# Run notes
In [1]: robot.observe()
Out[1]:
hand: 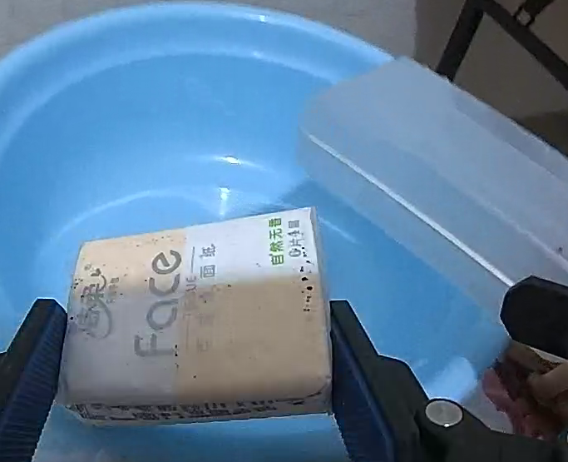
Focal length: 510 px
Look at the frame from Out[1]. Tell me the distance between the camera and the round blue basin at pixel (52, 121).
23.7 centimeters
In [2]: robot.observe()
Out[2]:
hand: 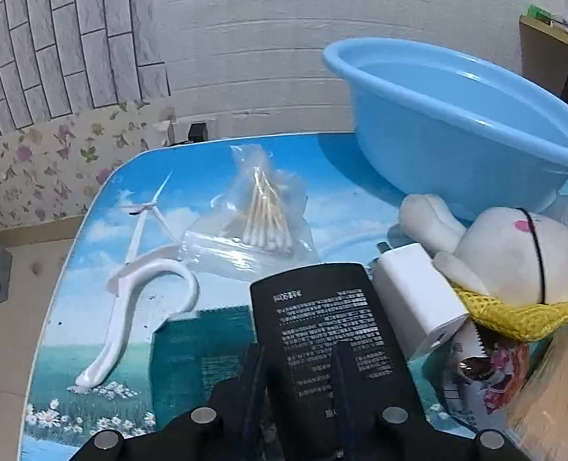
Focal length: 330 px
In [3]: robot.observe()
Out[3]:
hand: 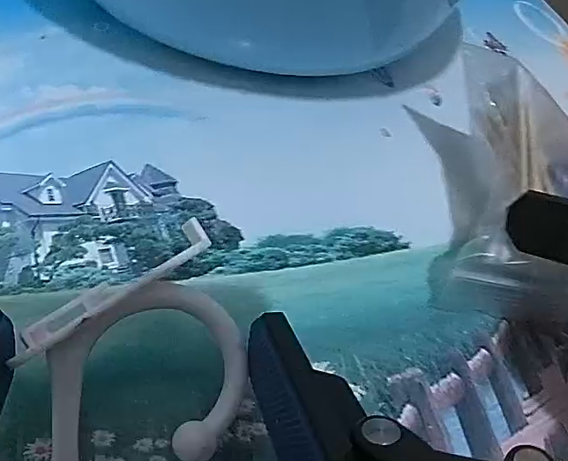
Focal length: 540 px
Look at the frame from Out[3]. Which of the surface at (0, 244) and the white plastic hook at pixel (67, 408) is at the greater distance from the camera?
The surface at (0, 244)
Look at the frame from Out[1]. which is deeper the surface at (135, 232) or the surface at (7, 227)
The surface at (135, 232)
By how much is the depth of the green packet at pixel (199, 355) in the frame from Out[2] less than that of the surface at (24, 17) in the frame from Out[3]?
5.5 centimeters
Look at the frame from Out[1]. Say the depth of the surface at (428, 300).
21.7 centimeters
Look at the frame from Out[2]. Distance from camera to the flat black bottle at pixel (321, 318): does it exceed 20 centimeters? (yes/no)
No
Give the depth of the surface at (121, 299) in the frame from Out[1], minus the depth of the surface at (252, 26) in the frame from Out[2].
-52.1 centimeters
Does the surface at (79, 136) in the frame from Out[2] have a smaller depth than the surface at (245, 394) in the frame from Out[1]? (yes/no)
No
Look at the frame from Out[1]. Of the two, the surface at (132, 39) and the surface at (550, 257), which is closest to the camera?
The surface at (550, 257)
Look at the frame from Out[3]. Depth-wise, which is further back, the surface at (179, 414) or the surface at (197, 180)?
The surface at (197, 180)
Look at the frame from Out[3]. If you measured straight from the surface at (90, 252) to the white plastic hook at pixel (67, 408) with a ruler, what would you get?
5.3 centimeters
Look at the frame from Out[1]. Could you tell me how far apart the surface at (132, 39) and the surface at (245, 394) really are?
22.9 centimeters
